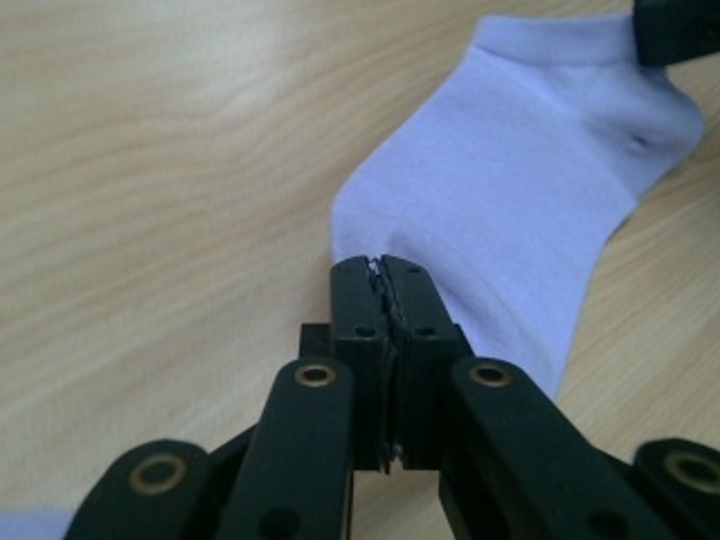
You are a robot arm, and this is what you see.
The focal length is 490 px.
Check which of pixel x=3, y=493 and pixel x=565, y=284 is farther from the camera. pixel x=565, y=284
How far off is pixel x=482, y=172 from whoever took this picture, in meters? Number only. 0.186
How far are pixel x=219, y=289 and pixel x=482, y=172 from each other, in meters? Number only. 0.106
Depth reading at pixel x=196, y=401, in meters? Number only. 0.125
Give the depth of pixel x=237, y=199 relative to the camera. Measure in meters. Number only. 0.162
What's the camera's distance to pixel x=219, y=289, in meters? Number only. 0.143
